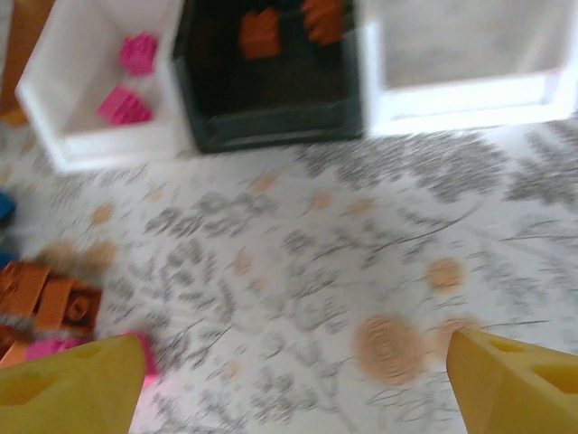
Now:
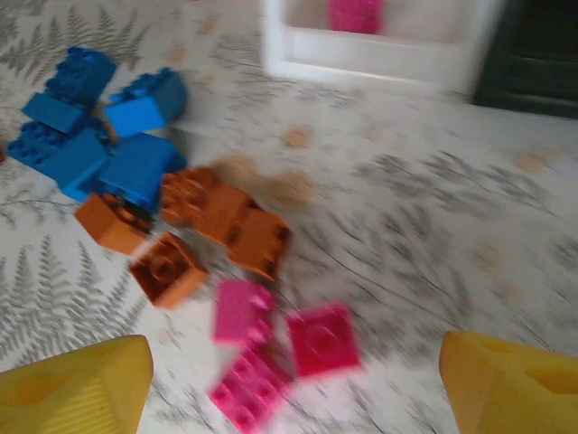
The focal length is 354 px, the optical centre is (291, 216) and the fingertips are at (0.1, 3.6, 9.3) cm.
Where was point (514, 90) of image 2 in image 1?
[219, 140]
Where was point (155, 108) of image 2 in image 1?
out of view
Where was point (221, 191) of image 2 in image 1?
[27, 272]
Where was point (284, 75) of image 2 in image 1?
[77, 171]
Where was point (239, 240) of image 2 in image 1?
[39, 307]
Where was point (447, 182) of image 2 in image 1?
[210, 216]
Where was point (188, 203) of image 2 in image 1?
[7, 292]
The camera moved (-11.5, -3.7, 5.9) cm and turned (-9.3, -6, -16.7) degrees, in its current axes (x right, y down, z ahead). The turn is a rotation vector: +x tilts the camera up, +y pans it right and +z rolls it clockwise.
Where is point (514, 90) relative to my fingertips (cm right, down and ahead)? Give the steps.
Same point in image 1: (219, 140)
Lens distortion: small
With the camera's turn undone = (219, 140) rotated by (9.3, 6, 16.7) degrees = (288, 66)
Disparity in x = 288 - 514 = -226 px
Pixels from centre = 288 - 291 = -3 px
Depth = (focal length * move right - pixels from centre * move ahead) / disparity = (354 * (-11.5) - (-3) * 5.9) / (-226) = (-4071 - (-17.7)) / (-226) = -4053.3 / (-226) = 17.9 cm
Right of the camera: about 11.4 cm
Down from the camera: about -6.5 cm
From the fingertips = (right, down, depth) - fingertips = (11.4, -6.5, 17.9) - (0.1, 3.6, 9.3) = (11.3, -10.1, 8.6) cm
Between the fingers? no
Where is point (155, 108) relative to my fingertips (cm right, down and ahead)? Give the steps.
Same point in image 1: out of view, so can't triangulate
Estimated depth: about 20.9 cm
Right of the camera = (x - centre x) * depth / focal length = (155 - 291) * 20.9 / 354 = -8.0 cm
Down from the camera = (y - centre y) * depth / focal length = (108 - 216) * 20.9 / 354 = -6.4 cm
From the fingertips = (right, down, depth) - fingertips = (-8.0, -6.4, 20.9) - (0.1, 3.6, 9.3) = (-8.1, -10.0, 11.6) cm
Between the fingers? no
